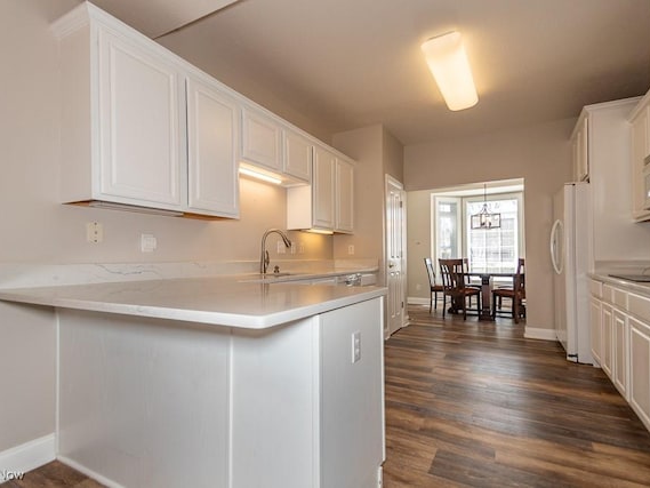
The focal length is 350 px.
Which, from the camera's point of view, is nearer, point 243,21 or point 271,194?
point 243,21

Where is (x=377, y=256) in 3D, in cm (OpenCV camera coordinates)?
(66, 16, 443)

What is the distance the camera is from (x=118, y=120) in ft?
5.96

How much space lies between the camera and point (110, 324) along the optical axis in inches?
62.2

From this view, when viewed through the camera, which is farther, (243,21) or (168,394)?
(243,21)

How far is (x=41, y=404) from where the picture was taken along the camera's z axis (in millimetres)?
1810

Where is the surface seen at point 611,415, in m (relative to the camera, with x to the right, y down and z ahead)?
(1.84, 1.10, 2.26)

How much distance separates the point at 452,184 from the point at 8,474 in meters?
5.04

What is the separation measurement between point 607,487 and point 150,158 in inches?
108

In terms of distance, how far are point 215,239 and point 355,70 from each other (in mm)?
1910

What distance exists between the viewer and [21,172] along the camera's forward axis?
5.76ft

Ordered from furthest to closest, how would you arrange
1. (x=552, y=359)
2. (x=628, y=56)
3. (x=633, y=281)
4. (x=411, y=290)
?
(x=411, y=290), (x=552, y=359), (x=628, y=56), (x=633, y=281)

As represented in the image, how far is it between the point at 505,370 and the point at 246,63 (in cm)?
349

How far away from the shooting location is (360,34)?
103 inches

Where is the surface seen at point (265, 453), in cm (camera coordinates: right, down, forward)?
(-20, 71, 121)

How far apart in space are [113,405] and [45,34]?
6.28ft

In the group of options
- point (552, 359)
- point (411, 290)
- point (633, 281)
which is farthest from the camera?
point (411, 290)

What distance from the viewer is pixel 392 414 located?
228 cm

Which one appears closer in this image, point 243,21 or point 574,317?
point 243,21

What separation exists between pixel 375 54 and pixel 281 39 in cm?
76

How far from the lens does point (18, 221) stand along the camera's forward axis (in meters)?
1.74

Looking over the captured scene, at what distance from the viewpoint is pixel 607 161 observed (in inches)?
125

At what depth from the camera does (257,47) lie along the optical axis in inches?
109
